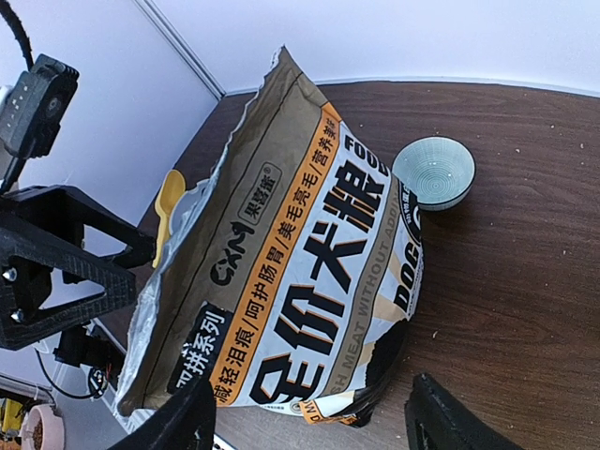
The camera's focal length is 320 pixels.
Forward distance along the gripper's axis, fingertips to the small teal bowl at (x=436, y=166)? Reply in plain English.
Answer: Projected onto the approach axis, the distance from the fingertips to the small teal bowl at (x=436, y=166) comes to 35.2 cm.
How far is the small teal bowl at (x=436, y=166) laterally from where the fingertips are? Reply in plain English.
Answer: Compared with the fingertips, the small teal bowl at (x=436, y=166) sits off to the side by 18.3 cm right.
